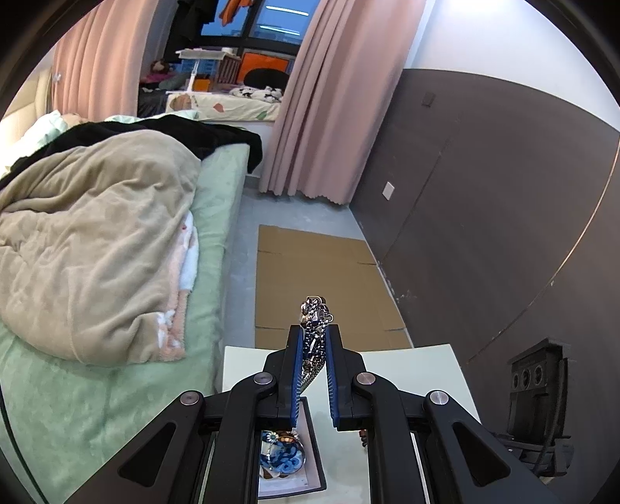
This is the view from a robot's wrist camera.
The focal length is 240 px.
Q: I'm checking: the surface at <225, 77> further than 100 inches from the camera?
A: No
Q: Ranking the surface at <472, 282> and the surface at <325, 232> by distance from the camera, which comes out farther?
A: The surface at <325, 232>
Q: In this picture, how far from the camera is the surface at <375, 84>?
A: Approx. 47.1 inches
Q: In the actual world, the surface at <472, 282> is how far from the surface at <325, 232>?
A: Approx. 37.2 inches
Q: I want to know how far the surface at <367, 385> is from the camera.
A: Approx. 2.8 inches
